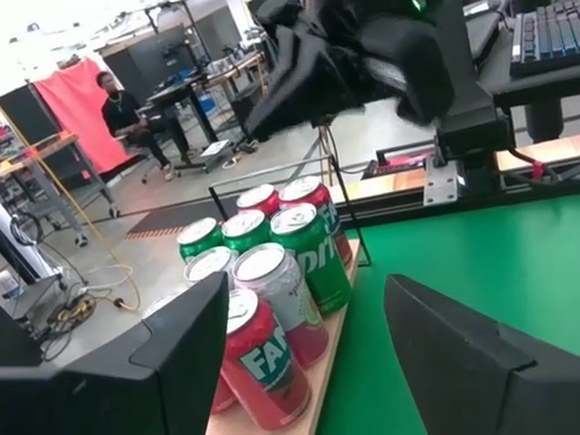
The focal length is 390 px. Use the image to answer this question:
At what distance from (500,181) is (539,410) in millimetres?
610

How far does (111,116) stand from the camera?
4219 mm

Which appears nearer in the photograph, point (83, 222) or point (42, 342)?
point (42, 342)

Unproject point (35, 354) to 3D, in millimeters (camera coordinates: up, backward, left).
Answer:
(-845, -2310, 1568)

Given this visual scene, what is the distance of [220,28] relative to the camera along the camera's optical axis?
16.200 feet

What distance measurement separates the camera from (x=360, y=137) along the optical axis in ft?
11.092

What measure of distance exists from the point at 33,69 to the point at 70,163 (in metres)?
1.533

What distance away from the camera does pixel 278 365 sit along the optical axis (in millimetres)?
320

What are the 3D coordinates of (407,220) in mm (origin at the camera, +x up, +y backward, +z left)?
(-5, -639, -189)

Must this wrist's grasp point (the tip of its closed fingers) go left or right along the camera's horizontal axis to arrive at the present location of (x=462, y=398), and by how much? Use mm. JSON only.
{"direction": "right", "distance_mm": 27}

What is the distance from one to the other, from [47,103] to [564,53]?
5381mm

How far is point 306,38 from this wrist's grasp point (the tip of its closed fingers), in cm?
20.4

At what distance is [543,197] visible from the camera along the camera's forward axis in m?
0.555

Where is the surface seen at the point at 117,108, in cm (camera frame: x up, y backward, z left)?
(118.9, -416.1, 187.4)

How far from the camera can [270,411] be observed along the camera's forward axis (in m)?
0.331

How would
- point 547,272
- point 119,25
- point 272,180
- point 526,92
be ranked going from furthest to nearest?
point 119,25 → point 272,180 → point 526,92 → point 547,272

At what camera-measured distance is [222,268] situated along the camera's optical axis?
38.9 cm

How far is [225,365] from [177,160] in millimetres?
4811

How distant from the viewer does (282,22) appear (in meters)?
0.304

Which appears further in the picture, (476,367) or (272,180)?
(272,180)

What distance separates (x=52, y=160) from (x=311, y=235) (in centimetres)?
456.2

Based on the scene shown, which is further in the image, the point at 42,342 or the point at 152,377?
the point at 42,342

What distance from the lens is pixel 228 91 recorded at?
4460 millimetres

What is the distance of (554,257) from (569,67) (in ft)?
1.533

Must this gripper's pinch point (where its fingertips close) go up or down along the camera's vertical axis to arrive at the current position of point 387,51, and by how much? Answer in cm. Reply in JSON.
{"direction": "up", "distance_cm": 10.4}

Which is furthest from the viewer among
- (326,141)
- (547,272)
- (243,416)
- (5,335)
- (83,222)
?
(83,222)

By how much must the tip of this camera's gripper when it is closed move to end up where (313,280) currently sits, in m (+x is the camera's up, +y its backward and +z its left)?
(-0.048, -0.309, -0.020)
